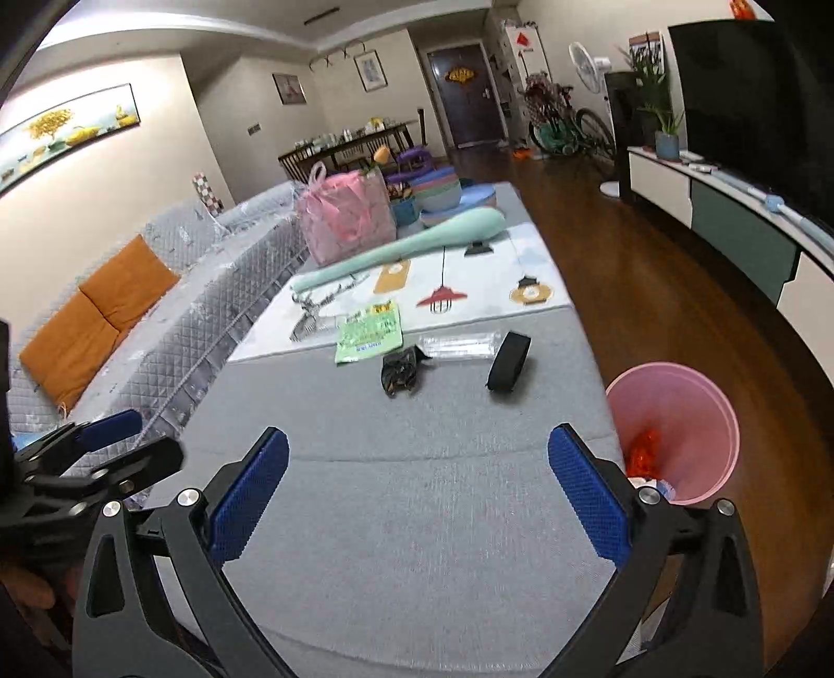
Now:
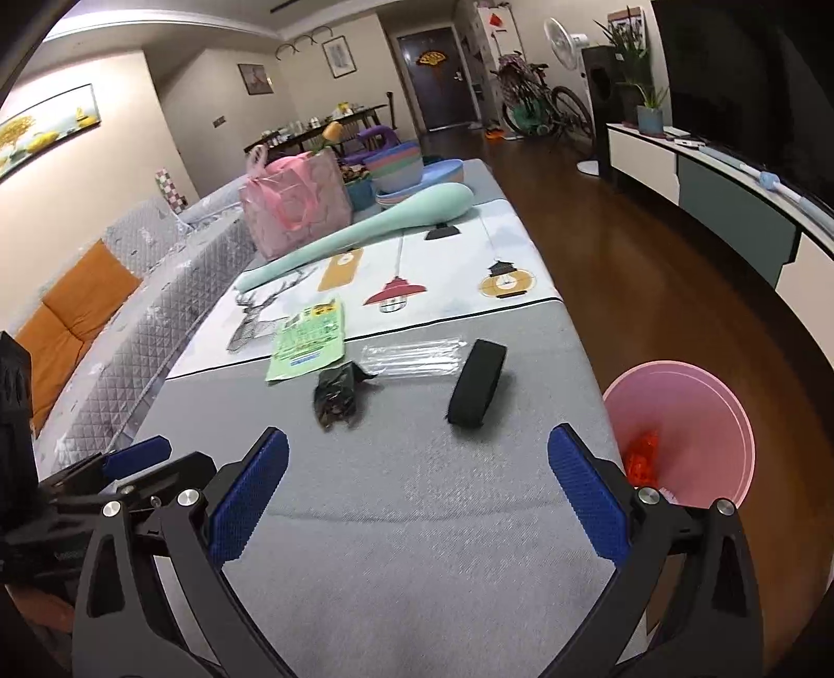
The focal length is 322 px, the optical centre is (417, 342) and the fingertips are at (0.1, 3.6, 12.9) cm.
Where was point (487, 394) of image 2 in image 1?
[516, 368]
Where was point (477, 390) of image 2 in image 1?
[508, 366]
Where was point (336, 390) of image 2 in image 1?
[402, 366]
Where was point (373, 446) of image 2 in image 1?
[430, 407]
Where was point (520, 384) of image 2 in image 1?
[541, 367]
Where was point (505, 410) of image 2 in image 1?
[529, 383]
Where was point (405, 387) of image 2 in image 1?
[455, 366]
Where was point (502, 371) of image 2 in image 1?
[527, 355]
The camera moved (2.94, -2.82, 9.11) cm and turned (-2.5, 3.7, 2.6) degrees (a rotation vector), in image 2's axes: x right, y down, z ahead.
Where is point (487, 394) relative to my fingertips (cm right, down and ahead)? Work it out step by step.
In image 1: (516, 368)
Lens distortion: small
Corrected for the turn = (516, 368) rotated by (2.5, -3.7, -2.6) degrees = (494, 350)
Parallax in y = 350 - 394 = -44 px
Pixels from centre = 350 - 342 = 8 px
Depth = (focal length * move down - pixels from centre * move ahead) / parallax = (322 * (-2.82) - 8 * 9.11) / (-44) = (-908.04 - 72.88) / (-44) = -980.92 / (-44) = 22.3 cm
Right of the camera ≈ 5.0 cm
Down from the camera ≈ 3.7 cm
Offset = (right, down, depth) - fingertips = (5.0, 3.7, 22.3) - (0.1, 3.6, 12.9) = (4.9, 0.1, 9.4) cm
If I closed now, would that point be between the fingertips? no
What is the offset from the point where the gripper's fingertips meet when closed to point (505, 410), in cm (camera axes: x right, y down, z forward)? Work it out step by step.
In image 1: (529, 383)
Lens distortion: small
Corrected for the turn = (529, 383) rotated by (2.5, -3.7, -2.6) degrees = (507, 364)
Parallax in y = 364 - 410 = -46 px
Pixels from centre = 364 - 342 = 22 px
Depth = (focal length * move down - pixels from centre * move ahead) / parallax = (322 * (-2.82) - 22 * 9.11) / (-46) = (-908.04 - 200.42) / (-46) = -1108.46 / (-46) = 24.1 cm
Right of the camera ≈ 6.9 cm
Down from the camera ≈ 5.3 cm
Offset = (right, down, depth) - fingertips = (6.9, 5.3, 24.1) - (0.1, 3.6, 12.9) = (6.8, 1.7, 11.2) cm
If I closed now, would that point be between the fingertips? no
